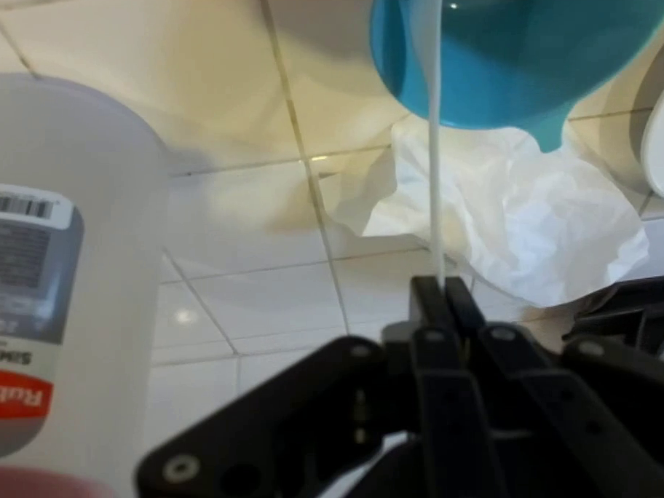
Which is farther away in this picture, the spot at pixel (x=255, y=38) or the spot at pixel (x=605, y=434)?
Answer:
spot at pixel (x=255, y=38)
I want to know how far the spot at pixel (x=51, y=485) is from the camera. Report lengths in centimetres.
Answer:
16.9
How long would a straight line from the spot at pixel (x=90, y=285) to the spot at pixel (x=255, y=38) be in centimetres?
Answer:
13.1
depth from camera for the spot at pixel (x=293, y=253)
Report lengths in centimetres.
Answer:
39.5
How far off is the spot at pixel (x=90, y=285) from whoever took this picture in centimetres?
Answer:
20.9
I'd like to know the distance between the spot at pixel (x=606, y=93) and the spot at pixel (x=605, y=434). Report lengths in centimetres.
Answer:
25.3
Depth reading at the spot at pixel (x=620, y=210) in centimetres?
Answer:
31.9
Give me the range from the camera to the spot at pixel (x=606, y=93). Report lengths in centimetres.
Answer:
28.6
